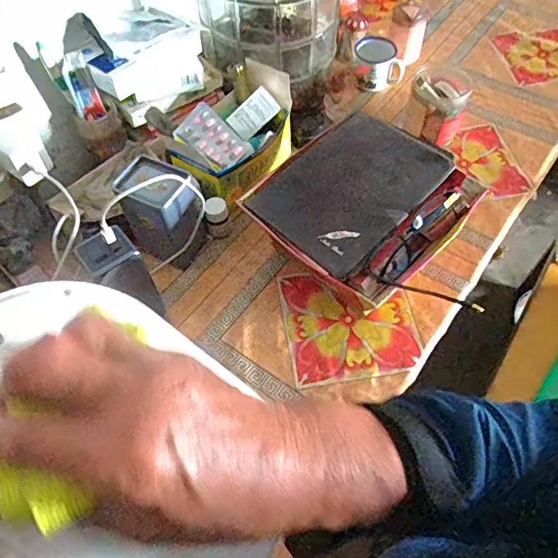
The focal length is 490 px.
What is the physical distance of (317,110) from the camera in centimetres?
71.4

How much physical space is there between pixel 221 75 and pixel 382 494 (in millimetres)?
616

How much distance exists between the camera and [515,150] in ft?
2.40

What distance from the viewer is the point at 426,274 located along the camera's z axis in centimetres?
62.5

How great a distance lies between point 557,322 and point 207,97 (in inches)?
42.48

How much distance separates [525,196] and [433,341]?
10.93 inches

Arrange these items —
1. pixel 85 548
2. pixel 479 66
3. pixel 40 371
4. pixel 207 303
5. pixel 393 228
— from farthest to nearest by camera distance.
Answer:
pixel 479 66 → pixel 207 303 → pixel 393 228 → pixel 85 548 → pixel 40 371

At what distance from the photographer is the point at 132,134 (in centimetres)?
69.0

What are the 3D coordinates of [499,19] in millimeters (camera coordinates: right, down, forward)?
(404, -478, 894)

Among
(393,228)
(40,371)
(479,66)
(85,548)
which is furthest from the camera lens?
(479,66)

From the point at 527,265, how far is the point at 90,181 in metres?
1.63

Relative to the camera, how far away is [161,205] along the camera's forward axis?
0.55 metres

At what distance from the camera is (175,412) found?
0.689 ft

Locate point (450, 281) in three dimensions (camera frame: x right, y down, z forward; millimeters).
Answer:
(219, 3, 619)

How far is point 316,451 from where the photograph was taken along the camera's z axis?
245 millimetres

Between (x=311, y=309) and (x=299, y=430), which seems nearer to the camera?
(x=299, y=430)

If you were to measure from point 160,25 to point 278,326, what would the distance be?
408 millimetres

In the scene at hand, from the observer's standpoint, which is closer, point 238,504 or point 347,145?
point 238,504

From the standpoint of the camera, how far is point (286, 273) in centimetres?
63.2

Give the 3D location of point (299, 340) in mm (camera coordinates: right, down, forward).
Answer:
(24, 73, 580)

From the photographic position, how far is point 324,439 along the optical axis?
0.25 metres

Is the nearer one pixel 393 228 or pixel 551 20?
pixel 393 228

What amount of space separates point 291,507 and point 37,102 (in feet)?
1.89
